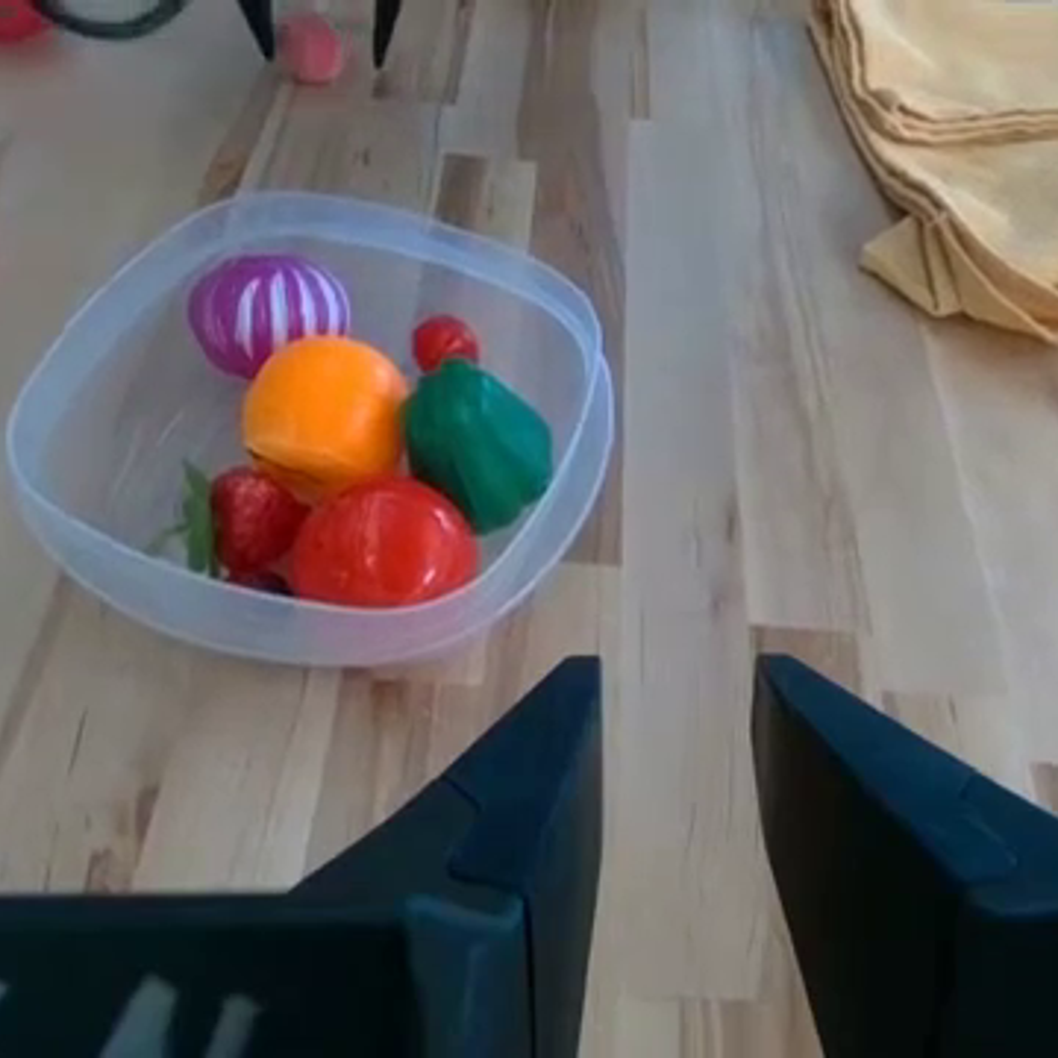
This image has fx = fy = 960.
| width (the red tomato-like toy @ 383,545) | 0.052 m |
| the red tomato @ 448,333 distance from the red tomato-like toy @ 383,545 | 0.101 m |
